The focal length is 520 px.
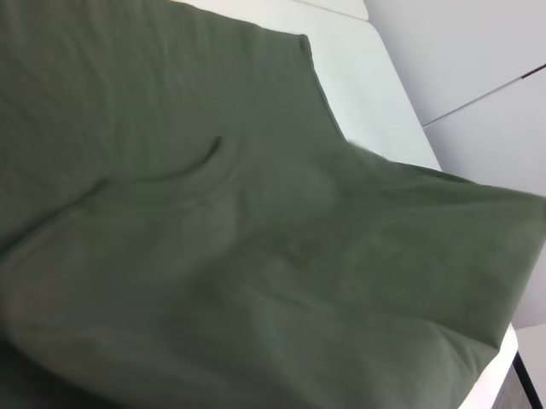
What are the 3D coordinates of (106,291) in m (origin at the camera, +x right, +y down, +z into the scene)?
(-0.095, 0.050, 0.308)

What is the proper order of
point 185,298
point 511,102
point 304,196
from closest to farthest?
point 185,298
point 304,196
point 511,102

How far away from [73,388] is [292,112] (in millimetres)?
365

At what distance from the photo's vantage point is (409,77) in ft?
2.92

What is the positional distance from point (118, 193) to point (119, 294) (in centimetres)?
6.9

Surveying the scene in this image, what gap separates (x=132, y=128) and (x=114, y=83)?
35mm

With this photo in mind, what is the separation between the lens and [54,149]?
32.1 cm

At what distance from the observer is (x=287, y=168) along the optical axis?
503 millimetres

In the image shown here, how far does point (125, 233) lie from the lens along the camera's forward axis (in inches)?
13.21

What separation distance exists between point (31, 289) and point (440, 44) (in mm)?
768

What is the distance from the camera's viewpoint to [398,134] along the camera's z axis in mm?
781

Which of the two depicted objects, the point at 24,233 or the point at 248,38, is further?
the point at 248,38

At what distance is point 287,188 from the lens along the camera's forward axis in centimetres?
49.1

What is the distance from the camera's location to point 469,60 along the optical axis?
2.729 feet

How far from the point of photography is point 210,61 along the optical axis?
0.48m

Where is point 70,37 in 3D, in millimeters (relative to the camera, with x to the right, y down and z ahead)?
(-136, -118, 364)

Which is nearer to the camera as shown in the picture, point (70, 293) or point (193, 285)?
point (70, 293)

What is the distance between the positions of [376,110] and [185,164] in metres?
0.42

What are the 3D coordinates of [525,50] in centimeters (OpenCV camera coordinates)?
(38.7, -23.6, 78.5)

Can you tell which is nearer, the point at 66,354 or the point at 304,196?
the point at 66,354

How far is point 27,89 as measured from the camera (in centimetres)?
32.3

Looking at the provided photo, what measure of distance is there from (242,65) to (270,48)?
0.07 m

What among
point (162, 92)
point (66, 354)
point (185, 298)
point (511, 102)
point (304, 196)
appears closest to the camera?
point (66, 354)
